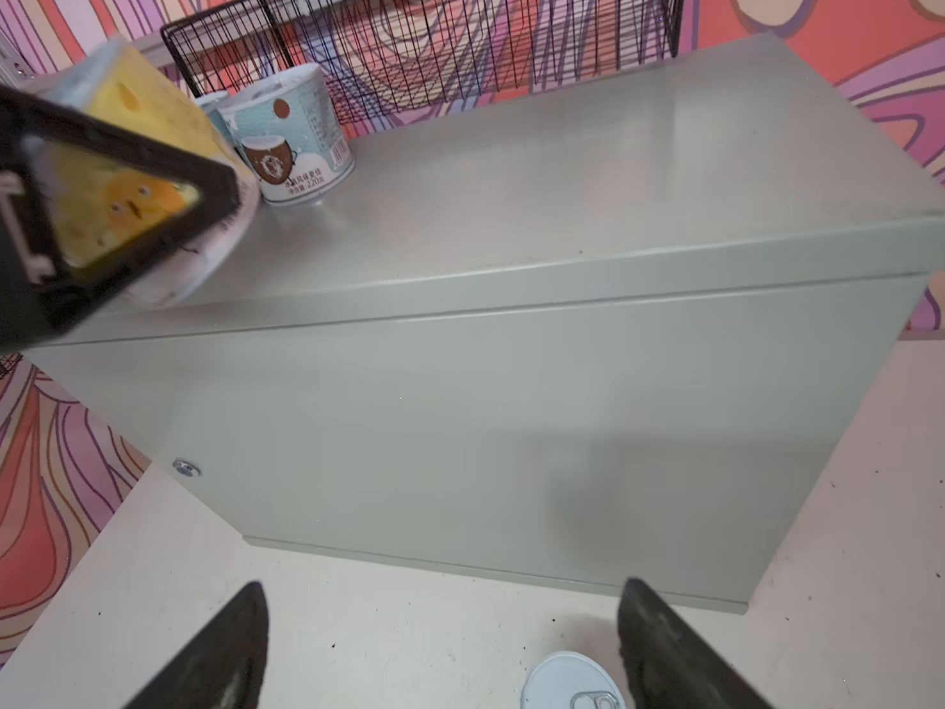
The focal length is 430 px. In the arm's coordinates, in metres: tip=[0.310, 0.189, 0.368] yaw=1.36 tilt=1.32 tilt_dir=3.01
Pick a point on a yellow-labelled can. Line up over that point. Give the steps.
Yellow-labelled can: at (145, 101)
Where the gripper would land: below the picture
Offset right in the picture ≈ -0.077 m
Offset up in the picture ≈ 0.132 m
Picture right, in the arm's axes = (cos(yaw), sin(yaw)) = (cos(1.36), sin(1.36)) = (0.209, 0.978)
Picture up, in the arm's axes = (-sin(yaw), cos(yaw)) = (-0.978, 0.209)
Move = offset right × picture right + offset up × picture up = -0.077 × (0.209, 0.978) + 0.132 × (-0.978, 0.209) = (-0.145, -0.048) m
New position = tip + move = (0.310, 0.189) + (-0.145, -0.048) = (0.165, 0.141) m
Length of the move = √((-0.145)² + (-0.048)²) = 0.153 m
Lined up to begin with (within 0.02 m)? 0.153 ≥ 0.02, so no
